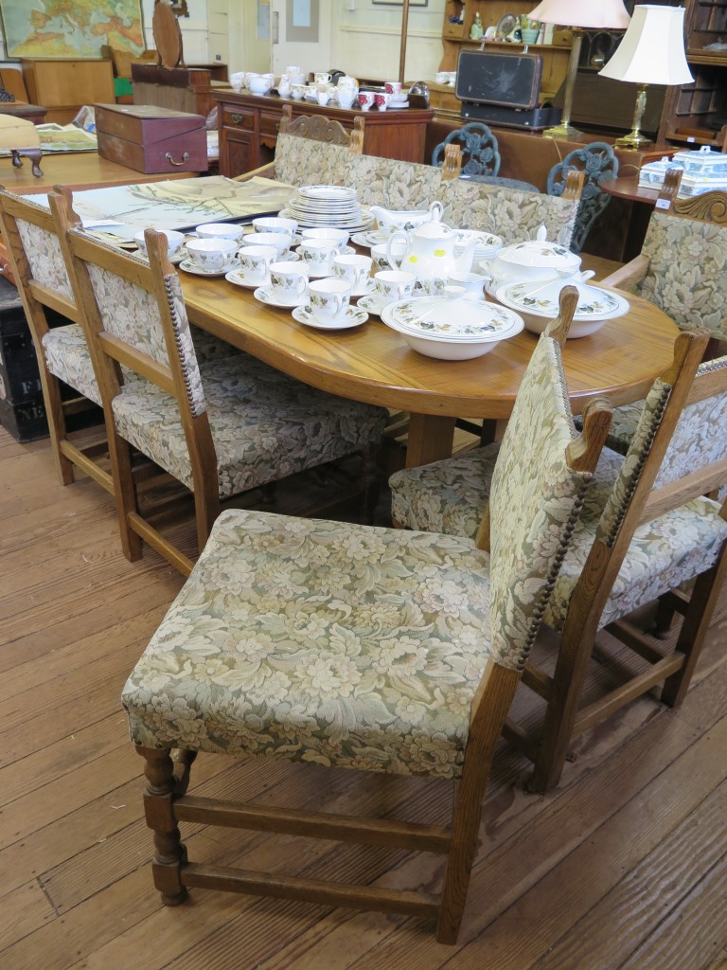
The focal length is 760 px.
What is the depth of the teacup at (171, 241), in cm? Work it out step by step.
Edge pixels: (134, 240), (184, 240)
Actual size ≈ 12.6 cm
Apparent size = 184 − 134 = 50 px
Depth = focal length × actual size / apparent size = 760 × 12.6 / 50 = 191.5 cm
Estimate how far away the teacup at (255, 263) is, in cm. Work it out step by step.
Edge pixels: (257, 245), (257, 286)
Actual size ≈ 9.4 cm
Apparent size = 286 − 245 = 41 px
Depth = focal length × actual size / apparent size = 760 × 9.4 / 41 = 174.2 cm
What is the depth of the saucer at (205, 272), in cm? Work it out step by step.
Edge pixels: (178, 267), (237, 267)
Actual size ≈ 13.9 cm
Apparent size = 237 − 178 = 59 px
Depth = focal length × actual size / apparent size = 760 × 13.9 / 59 = 179.1 cm
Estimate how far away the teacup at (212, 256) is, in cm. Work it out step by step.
Edge pixels: (186, 248), (237, 248)
Actual size ≈ 12.0 cm
Apparent size = 237 − 186 = 51 px
Depth = focal length × actual size / apparent size = 760 × 12.0 / 51 = 178.8 cm
